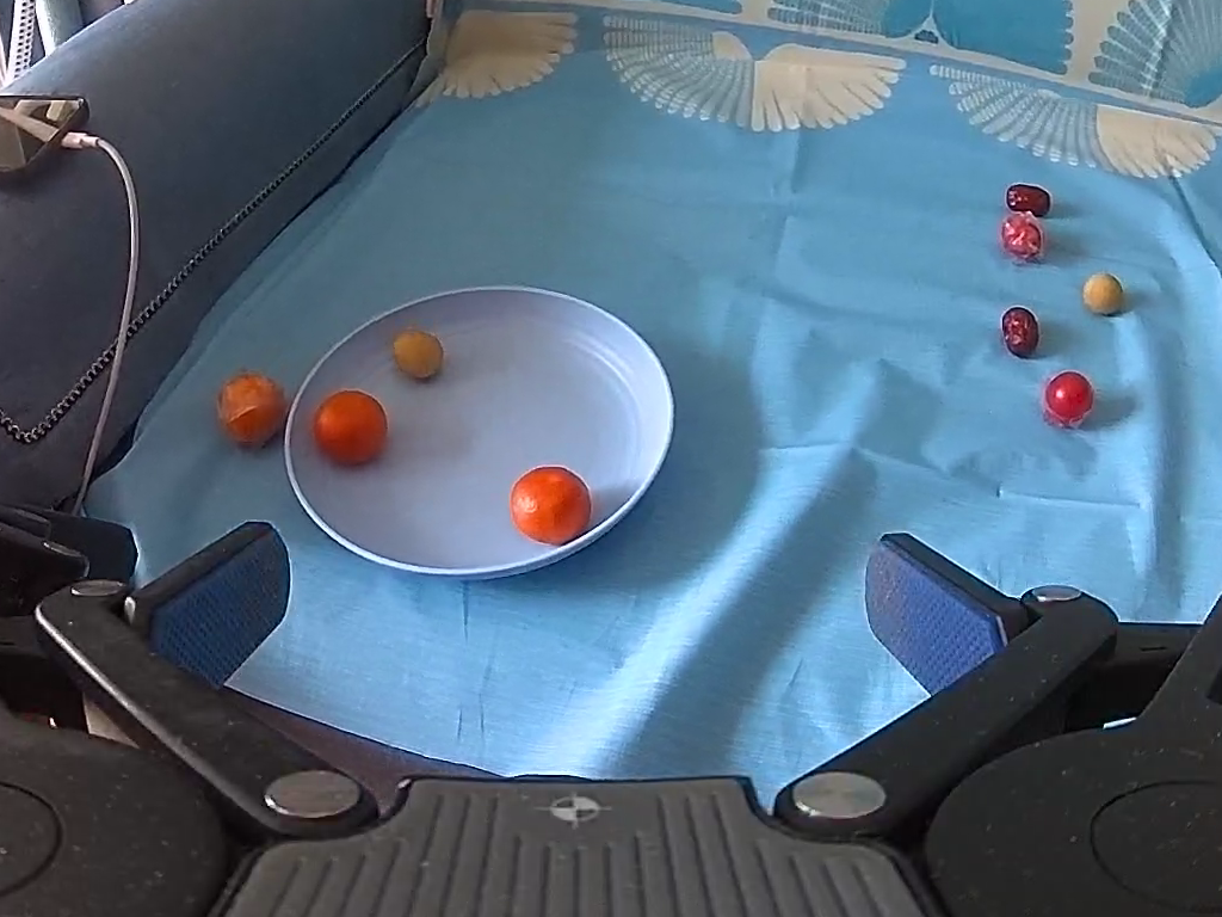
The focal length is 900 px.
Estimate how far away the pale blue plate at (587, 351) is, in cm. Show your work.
Real span ~ 19.5 cm
Edges: (287, 434), (672, 434)
Span in pixels = 672 - 287 = 385 px
Distance = focal length * real span / span in pixels = 900 * 19.5 / 385 = 45.6 cm
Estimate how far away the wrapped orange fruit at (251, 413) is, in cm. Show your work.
Real span ~ 4.0 cm
Edges: (251, 373), (251, 448)
Span in pixels = 448 - 373 = 75 px
Distance = focal length * real span / span in pixels = 900 * 4.0 / 75 = 48.0 cm
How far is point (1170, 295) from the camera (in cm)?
49.6
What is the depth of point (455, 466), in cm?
44.7
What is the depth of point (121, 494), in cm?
41.8
